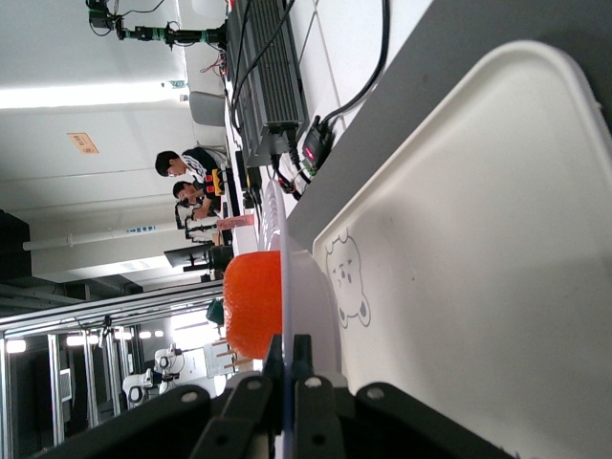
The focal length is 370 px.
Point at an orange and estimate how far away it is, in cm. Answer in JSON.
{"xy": [251, 277], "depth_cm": 19.7}
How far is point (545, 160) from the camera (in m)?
0.153
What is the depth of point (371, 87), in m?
0.310
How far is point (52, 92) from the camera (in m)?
2.967
